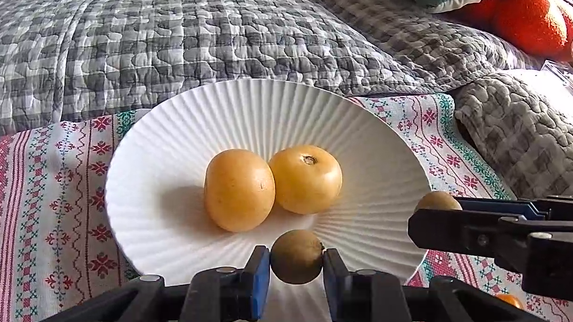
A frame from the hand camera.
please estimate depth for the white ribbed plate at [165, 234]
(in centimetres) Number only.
18.9
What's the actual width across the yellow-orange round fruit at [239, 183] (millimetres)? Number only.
42
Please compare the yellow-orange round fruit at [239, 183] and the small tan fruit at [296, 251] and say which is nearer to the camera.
small tan fruit
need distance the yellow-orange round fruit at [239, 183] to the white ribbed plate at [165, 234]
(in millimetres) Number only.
52
